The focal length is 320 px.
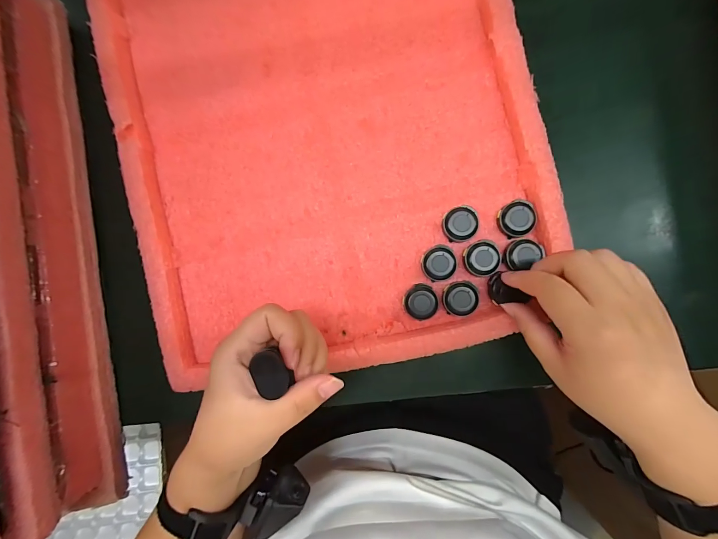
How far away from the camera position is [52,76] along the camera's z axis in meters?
0.30

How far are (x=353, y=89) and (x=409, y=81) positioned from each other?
0.165ft

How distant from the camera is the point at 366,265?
291mm

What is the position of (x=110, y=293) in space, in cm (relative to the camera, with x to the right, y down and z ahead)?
(-25.6, 2.4, 33.1)

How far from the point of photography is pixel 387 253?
0.29 metres

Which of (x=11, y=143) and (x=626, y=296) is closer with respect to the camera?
(x=626, y=296)

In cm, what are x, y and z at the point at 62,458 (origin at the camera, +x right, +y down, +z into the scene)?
(-25.0, 15.9, 27.1)

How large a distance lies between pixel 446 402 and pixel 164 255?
348mm

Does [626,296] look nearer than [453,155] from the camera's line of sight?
Yes

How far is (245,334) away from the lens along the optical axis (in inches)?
8.02

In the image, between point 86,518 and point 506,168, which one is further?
point 86,518

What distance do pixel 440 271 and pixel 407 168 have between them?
97 millimetres

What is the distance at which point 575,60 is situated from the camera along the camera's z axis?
29.6cm

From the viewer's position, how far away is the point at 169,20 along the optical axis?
0.30 meters

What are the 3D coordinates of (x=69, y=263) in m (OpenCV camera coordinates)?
(-0.265, -0.006, 0.295)

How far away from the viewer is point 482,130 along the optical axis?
0.28 m

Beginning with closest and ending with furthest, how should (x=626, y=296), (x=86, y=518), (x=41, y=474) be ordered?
(x=626, y=296) < (x=41, y=474) < (x=86, y=518)

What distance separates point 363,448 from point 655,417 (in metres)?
0.24

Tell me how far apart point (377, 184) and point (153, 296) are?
0.23 meters

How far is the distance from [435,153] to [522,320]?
15.8 centimetres

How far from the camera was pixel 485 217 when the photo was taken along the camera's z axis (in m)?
0.28

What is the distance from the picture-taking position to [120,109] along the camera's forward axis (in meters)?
0.29

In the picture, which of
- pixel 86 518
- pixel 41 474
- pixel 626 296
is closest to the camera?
pixel 626 296
